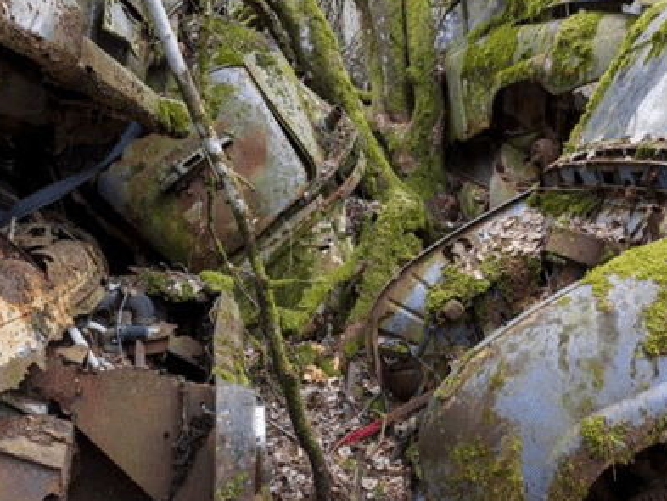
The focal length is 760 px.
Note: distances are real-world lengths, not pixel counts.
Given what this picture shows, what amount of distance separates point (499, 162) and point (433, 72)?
1551 millimetres

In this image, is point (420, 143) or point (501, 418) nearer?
point (501, 418)

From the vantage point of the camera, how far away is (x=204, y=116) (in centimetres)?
323

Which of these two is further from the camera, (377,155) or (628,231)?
(377,155)

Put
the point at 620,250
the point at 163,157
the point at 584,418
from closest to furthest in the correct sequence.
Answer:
1. the point at 584,418
2. the point at 620,250
3. the point at 163,157

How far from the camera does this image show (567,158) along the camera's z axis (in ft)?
13.0

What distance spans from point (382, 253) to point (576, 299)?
339 cm

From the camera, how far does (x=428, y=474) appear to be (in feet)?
8.81

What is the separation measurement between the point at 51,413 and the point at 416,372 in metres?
2.14

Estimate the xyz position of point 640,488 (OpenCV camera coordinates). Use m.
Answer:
(1.07, 0.82, 2.62)

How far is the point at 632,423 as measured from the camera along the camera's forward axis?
2.38 metres

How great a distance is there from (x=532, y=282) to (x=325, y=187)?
2.05 meters

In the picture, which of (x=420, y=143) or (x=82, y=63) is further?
(x=420, y=143)

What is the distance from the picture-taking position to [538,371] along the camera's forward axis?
2.52 m

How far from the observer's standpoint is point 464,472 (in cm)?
257

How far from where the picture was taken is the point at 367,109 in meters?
8.62

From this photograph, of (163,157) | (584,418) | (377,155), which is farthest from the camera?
(377,155)

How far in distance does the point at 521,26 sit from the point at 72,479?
5941 millimetres

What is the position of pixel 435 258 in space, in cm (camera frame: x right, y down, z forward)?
(60, 5, 442)

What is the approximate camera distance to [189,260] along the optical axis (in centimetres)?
487

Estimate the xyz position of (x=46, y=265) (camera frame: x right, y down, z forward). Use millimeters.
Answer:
(-1132, 58, 3095)

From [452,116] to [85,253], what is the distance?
5.12 meters

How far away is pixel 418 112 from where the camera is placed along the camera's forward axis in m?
8.10
